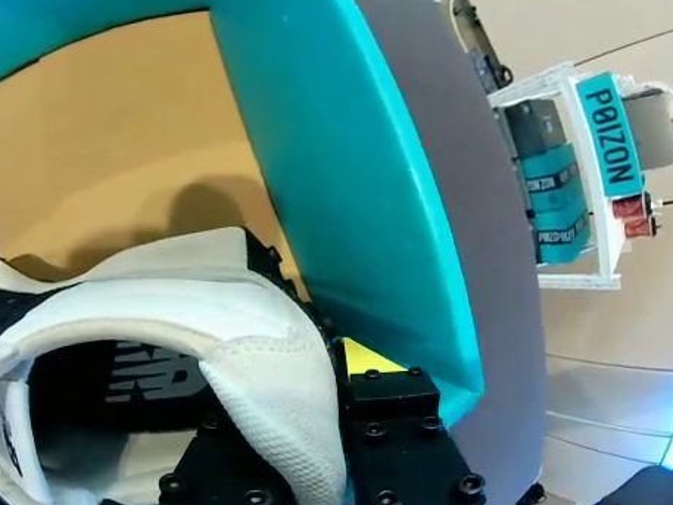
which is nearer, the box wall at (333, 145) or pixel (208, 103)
the box wall at (333, 145)
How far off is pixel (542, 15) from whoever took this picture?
1102 mm
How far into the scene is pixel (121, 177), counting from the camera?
158 mm
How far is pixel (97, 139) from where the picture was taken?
148 mm
